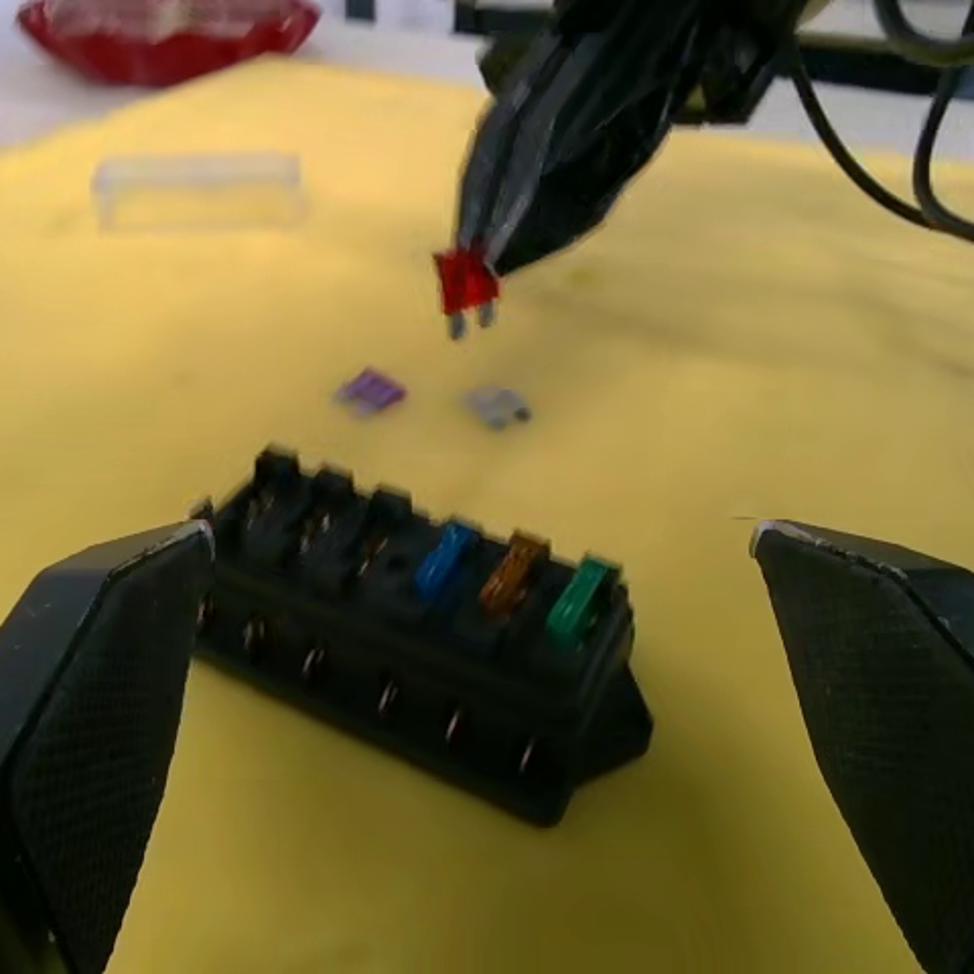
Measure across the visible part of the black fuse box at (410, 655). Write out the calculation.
Actual size ≈ 4.8 cm
Opposite edges: (369, 740), (473, 529)
Size in the image = √((473 − 369)² + (740 − 529)²) = 235 px
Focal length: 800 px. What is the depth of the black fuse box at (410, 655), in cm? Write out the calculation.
Depth = focal length × actual size ÷ size in the image = 800 × 4.8 ÷ 235 = 16.3 cm
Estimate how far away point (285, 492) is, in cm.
17.9
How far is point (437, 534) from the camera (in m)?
0.168
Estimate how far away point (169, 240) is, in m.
0.375
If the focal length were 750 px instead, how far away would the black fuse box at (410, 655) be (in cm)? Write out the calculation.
Depth = focal length × actual size ÷ size in the image = 750 × 4.8 ÷ 235 = 15.3 cm
